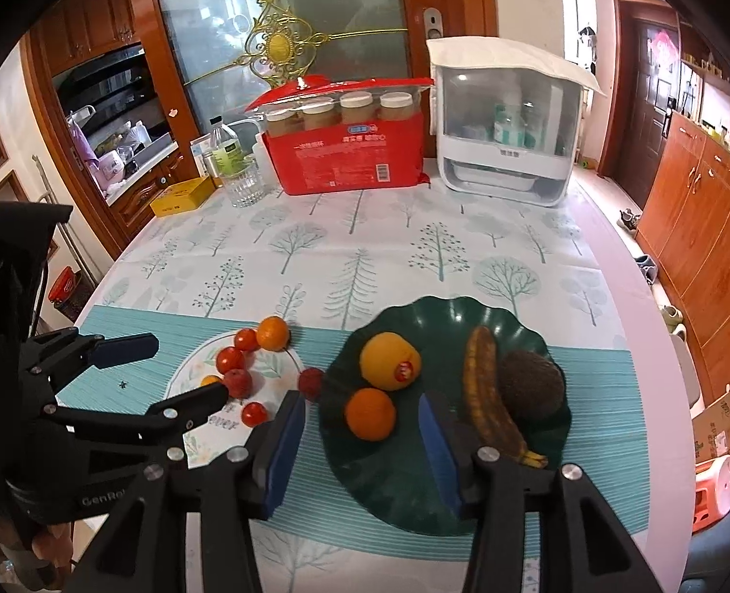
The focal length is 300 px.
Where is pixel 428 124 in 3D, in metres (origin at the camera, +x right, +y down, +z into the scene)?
(0.138, -0.378, 0.556)

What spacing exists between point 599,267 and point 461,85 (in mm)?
369

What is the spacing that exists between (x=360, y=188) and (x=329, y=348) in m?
0.360

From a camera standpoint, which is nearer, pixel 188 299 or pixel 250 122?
pixel 188 299

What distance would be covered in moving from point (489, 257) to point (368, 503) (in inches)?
13.77

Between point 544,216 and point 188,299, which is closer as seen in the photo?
point 188,299

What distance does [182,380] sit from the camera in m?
0.319

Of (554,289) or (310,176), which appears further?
(310,176)

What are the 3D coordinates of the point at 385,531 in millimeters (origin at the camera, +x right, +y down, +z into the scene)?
(19, 202, 194)

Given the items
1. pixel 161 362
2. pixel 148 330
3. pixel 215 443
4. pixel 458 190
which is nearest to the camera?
pixel 215 443

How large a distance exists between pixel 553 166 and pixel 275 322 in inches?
19.87

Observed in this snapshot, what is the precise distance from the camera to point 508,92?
362mm

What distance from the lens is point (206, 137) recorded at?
668mm

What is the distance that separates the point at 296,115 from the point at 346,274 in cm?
31.3

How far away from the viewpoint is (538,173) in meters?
0.417

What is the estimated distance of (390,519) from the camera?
0.598ft

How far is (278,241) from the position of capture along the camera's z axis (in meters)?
0.481

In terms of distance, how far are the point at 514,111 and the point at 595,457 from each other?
51.1cm

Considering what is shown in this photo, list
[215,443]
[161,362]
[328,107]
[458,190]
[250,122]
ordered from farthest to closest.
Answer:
1. [250,122]
2. [458,190]
3. [328,107]
4. [161,362]
5. [215,443]

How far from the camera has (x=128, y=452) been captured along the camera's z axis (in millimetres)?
72

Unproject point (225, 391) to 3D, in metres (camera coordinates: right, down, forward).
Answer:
(-0.081, 0.054, 0.151)

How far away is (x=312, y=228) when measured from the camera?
0.492 m

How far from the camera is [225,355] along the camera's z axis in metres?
0.308
